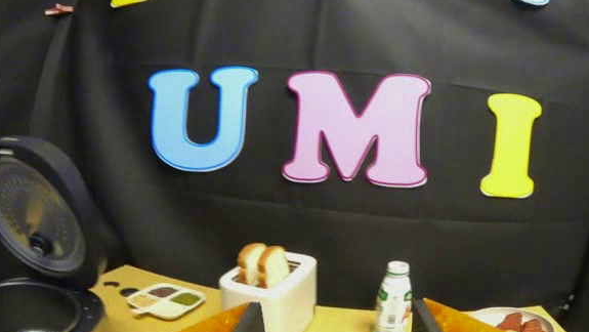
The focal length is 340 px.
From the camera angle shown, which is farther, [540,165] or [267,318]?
[540,165]

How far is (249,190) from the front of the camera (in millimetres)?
858

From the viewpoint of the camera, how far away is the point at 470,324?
0.331 feet

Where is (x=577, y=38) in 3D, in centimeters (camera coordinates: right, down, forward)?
(88.6, -46.8, 67.9)

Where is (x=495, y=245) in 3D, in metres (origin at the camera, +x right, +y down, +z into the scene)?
(0.530, 0.248, 0.738)

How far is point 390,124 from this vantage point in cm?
79.4

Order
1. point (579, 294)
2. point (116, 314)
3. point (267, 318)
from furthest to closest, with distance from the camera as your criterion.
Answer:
1. point (579, 294)
2. point (116, 314)
3. point (267, 318)

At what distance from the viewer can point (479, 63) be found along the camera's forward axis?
29.53 inches

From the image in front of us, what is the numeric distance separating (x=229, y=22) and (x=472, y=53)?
703 mm

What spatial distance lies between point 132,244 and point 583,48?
5.267 feet

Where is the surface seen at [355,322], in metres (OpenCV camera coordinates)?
(0.125, 0.394, 0.643)

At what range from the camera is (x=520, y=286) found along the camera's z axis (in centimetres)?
71.9

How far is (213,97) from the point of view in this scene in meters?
0.876

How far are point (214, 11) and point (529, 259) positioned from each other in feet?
4.076

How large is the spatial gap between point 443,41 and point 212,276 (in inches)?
38.89

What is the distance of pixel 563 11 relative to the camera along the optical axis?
2.245 ft

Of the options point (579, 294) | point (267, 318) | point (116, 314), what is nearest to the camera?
point (267, 318)

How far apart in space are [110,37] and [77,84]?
0.205 meters

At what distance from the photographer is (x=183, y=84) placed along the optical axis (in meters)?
0.889

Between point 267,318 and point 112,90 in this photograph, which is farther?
point 112,90

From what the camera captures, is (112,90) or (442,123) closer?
(442,123)

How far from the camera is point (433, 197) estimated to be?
77.2 centimetres

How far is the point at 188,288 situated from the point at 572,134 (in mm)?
1170
